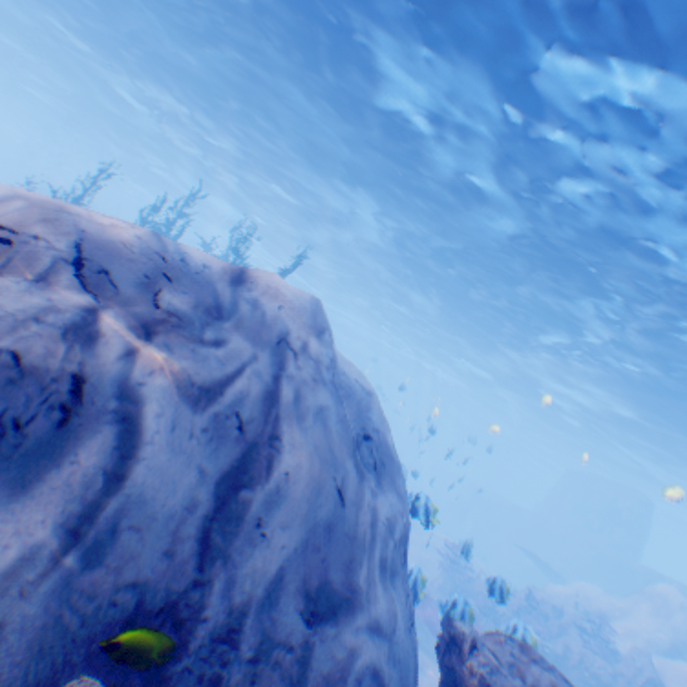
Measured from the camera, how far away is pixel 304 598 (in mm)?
4630

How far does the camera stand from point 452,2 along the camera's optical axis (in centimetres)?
1071

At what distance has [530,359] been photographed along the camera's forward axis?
32.4 meters

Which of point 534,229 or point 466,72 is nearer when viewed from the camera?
point 466,72

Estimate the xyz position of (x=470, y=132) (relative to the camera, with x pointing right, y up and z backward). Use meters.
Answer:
(3.42, 5.67, -14.69)

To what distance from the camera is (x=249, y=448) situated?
4.78 meters

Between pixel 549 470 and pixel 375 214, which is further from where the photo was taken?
pixel 549 470

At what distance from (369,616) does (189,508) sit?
2.03 m

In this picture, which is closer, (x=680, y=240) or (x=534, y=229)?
(x=680, y=240)

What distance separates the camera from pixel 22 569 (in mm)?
3387

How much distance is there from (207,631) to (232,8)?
1652 cm

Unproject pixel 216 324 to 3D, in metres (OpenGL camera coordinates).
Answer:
(-1.04, 0.21, -5.17)

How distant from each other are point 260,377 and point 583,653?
19754 mm

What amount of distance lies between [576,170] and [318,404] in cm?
1101

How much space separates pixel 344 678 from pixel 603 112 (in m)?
11.0

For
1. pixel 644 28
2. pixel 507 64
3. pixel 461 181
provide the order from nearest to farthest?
1. pixel 644 28
2. pixel 507 64
3. pixel 461 181

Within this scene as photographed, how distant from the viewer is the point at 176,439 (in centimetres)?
422

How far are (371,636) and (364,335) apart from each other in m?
55.8

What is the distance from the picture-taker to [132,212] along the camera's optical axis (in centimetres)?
7751

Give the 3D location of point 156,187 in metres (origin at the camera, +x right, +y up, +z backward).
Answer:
(-15.42, 13.46, -50.11)

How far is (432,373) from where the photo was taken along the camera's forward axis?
58.8 meters

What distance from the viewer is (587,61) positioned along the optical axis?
1003cm

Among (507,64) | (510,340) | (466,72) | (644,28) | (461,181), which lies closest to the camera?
(644,28)
